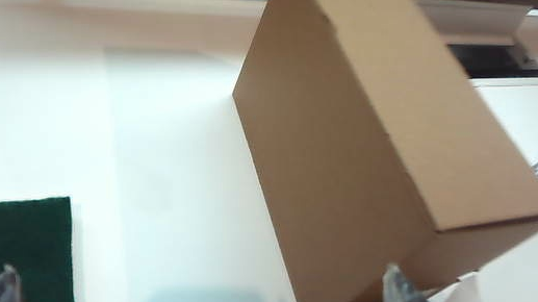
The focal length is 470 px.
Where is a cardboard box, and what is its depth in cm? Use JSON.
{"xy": [386, 164], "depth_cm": 25.6}
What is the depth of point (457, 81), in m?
0.32
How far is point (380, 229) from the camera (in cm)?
26.0
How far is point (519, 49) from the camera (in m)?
0.76
